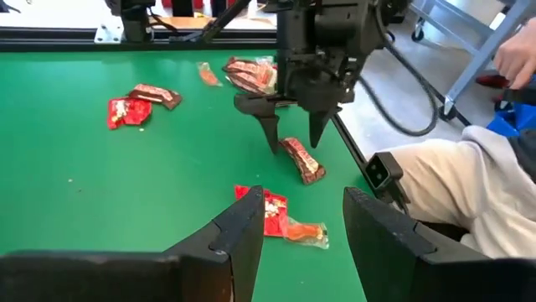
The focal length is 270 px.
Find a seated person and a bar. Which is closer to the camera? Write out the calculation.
Seated person: pixel (469, 193), depth ≈ 63.9 cm
Bar: pixel (303, 159), depth ≈ 42.2 cm
Compare the depths: 42.2 < 63.9
Closer to the camera: bar
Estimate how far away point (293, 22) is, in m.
0.340
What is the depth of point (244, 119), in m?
0.496
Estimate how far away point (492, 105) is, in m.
2.124
